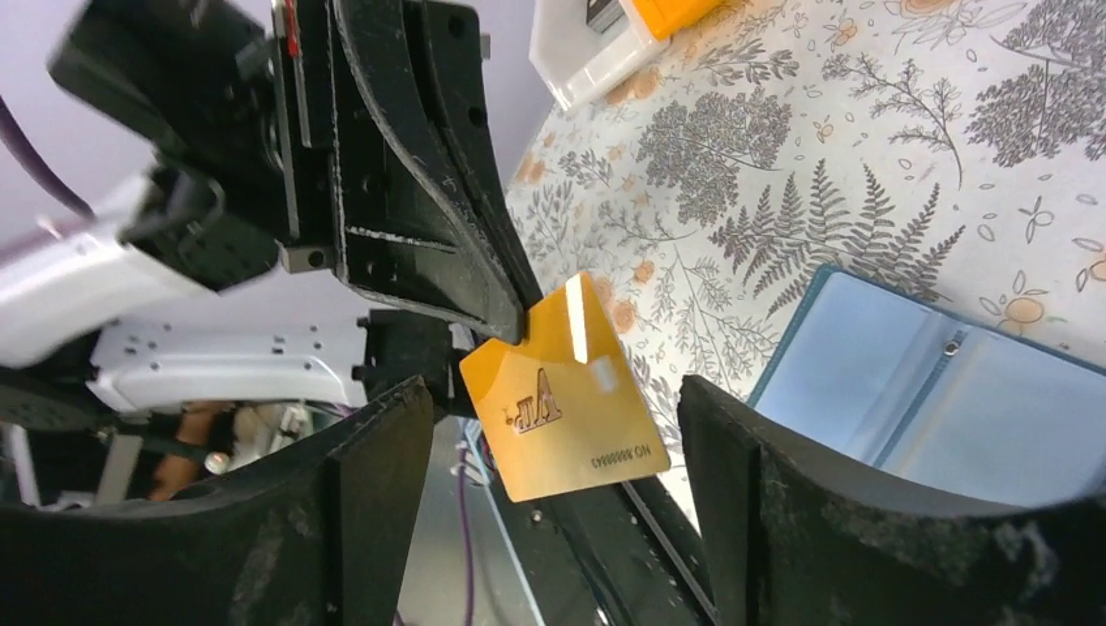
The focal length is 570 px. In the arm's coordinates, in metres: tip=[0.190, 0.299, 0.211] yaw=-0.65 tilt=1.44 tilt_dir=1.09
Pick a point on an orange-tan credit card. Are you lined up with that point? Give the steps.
Orange-tan credit card: at (570, 406)
Where the gripper would land if lowered vertically: (586, 396)
Offset right in the picture ≈ -0.007 m
Offset up in the picture ≈ 0.000 m
Picture right, in the arm's axes = (cos(yaw), sin(yaw)) = (cos(-0.65), sin(-0.65)) = (0.796, -0.605)
Picture up, in the arm's axes = (-sin(yaw), cos(yaw)) = (0.605, 0.796)
Move = offset right × picture right + offset up × picture up = -0.007 × (0.796, -0.605) + 0.000 × (0.605, 0.796) = (-0.006, 0.004) m
Goal = tip + move = (0.190, 0.299) + (-0.006, 0.004) = (0.184, 0.303) m
Length of the move = √((-0.006)² + 0.004²) = 0.007 m
Lined up (within 0.02 m)? 0.007 < 0.02, so yes
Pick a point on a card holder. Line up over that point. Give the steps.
Card holder: at (933, 411)
Where the gripper would land if lowered vertically: (586, 396)
Offset right in the picture ≈ 0.023 m
Offset up in the picture ≈ 0.026 m, after correcting for the viewing angle (in raw pixels, the point is below the landing spot)
Picture right, in the arm's axes = (cos(yaw), sin(yaw)) = (cos(-0.65), sin(-0.65)) = (0.796, -0.605)
Picture up, in the arm's axes = (-sin(yaw), cos(yaw)) = (0.605, 0.796)
Move = offset right × picture right + offset up × picture up = 0.023 × (0.796, -0.605) + 0.026 × (0.605, 0.796) = (0.034, 0.007) m
Goal = tip + move = (0.190, 0.299) + (0.034, 0.007) = (0.224, 0.306) m
Length of the move = √(0.034² + 0.007²) = 0.035 m
Lined up already (within 0.02 m)? 0.035 ≥ 0.02, so no
